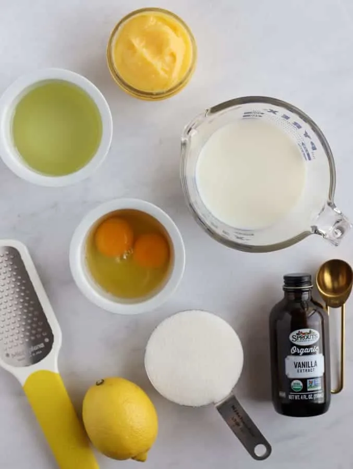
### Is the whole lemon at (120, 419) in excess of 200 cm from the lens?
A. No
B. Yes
A.

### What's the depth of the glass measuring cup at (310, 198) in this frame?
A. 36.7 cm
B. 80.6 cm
B.

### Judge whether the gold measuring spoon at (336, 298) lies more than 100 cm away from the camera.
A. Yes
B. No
B.

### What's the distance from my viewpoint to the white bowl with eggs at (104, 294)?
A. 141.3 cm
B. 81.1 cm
B.

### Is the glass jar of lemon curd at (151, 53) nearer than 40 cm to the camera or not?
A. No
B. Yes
A.

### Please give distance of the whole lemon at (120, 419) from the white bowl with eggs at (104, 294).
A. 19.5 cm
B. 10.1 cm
B.

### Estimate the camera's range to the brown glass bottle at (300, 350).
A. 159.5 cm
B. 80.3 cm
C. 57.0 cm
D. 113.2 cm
B.

